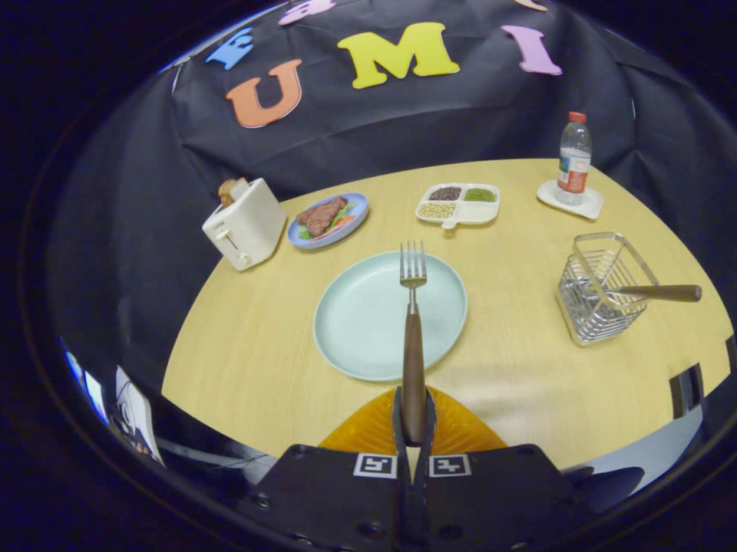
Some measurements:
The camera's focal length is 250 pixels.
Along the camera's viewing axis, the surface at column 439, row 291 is 32.1 cm out.
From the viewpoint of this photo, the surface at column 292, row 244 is 58.3 cm away.
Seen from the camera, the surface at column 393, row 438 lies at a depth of 8.0 cm.
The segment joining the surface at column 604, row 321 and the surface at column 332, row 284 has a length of 35.5 cm.
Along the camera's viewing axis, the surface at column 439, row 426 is 8.6 cm out.
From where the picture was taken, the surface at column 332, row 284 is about 37.0 cm away.
